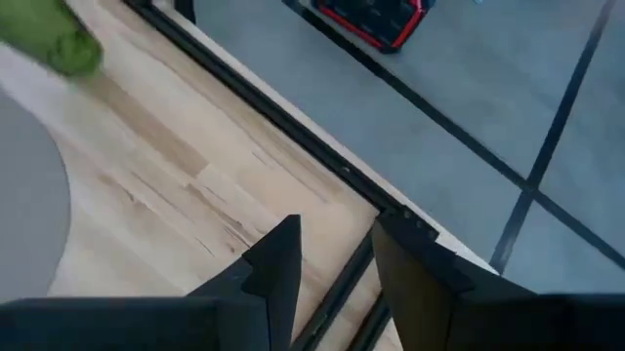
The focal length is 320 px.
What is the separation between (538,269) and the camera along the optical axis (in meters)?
1.448

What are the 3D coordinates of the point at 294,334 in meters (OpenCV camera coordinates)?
(-0.018, 0.179, 0.356)

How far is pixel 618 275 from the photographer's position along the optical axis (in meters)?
1.552

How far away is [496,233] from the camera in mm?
1458

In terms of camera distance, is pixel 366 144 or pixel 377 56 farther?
pixel 377 56

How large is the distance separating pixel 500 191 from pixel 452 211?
12.29 inches

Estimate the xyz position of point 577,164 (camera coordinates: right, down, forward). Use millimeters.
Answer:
(1487, -70, 1736)

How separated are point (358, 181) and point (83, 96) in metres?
0.364

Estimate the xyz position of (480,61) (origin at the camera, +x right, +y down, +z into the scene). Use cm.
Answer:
(99.0, -66.7, 181.5)

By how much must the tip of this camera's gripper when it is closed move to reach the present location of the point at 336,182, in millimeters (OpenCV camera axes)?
(25, -11, 320)

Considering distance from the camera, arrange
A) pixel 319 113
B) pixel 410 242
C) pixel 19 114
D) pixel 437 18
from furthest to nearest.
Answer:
1. pixel 437 18
2. pixel 319 113
3. pixel 19 114
4. pixel 410 242

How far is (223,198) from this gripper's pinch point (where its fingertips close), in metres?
0.302

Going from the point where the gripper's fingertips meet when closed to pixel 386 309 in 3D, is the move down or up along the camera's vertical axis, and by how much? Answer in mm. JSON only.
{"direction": "down", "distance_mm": 140}

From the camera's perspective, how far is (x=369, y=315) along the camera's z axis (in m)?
0.377

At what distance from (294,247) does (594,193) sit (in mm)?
2235

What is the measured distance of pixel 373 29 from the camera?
60.58 inches

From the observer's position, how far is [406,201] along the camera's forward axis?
432mm

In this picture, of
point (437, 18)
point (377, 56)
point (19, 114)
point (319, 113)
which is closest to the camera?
point (19, 114)

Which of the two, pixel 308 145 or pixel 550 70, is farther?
pixel 550 70

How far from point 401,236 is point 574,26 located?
2.948 m

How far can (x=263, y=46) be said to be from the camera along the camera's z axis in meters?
1.492

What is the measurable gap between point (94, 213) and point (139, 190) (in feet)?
0.166

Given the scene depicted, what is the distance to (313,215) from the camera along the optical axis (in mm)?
407

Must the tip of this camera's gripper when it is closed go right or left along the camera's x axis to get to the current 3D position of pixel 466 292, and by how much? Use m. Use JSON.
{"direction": "right", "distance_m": 0.018}

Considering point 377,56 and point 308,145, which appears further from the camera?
point 377,56

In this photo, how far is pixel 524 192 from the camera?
157.5 cm

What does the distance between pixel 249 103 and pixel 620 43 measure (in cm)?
303.6
